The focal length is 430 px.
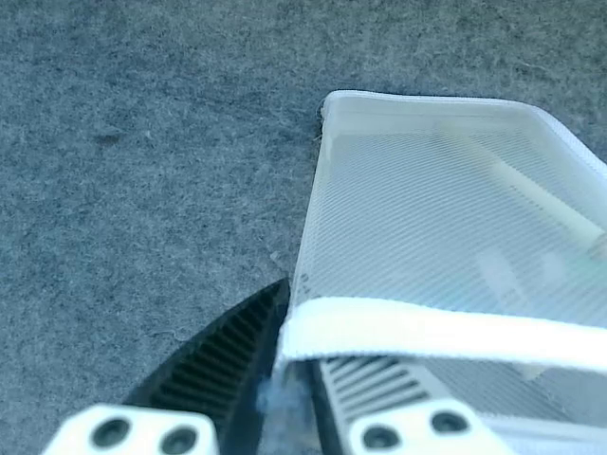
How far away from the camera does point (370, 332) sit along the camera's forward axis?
9.8cm

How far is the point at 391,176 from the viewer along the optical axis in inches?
10.30

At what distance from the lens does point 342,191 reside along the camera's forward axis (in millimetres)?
263

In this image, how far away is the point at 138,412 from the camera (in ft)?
0.243

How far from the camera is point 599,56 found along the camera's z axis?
10.40 inches

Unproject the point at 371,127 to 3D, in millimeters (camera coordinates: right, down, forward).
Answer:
(43, -64, 271)

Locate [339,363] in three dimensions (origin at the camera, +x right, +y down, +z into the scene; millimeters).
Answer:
(8, 29, 93)

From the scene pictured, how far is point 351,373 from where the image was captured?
0.295 feet

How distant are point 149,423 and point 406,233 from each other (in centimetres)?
20.1

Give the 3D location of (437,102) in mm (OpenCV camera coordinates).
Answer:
(85, -79, 270)

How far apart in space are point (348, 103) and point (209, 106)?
0.304ft

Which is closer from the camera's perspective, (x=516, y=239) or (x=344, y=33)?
(x=516, y=239)

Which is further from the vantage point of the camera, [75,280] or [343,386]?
[75,280]

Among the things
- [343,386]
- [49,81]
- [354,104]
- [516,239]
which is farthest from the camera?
[49,81]

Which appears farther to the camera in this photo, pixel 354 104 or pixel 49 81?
pixel 49 81

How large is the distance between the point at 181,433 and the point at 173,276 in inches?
8.83

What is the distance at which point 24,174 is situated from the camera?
0.298 meters

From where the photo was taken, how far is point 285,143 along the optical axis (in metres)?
0.281

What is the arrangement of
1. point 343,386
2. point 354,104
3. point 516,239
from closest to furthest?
point 343,386
point 516,239
point 354,104

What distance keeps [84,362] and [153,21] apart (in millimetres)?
235

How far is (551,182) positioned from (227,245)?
203 mm

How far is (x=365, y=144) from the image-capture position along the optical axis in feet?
0.880
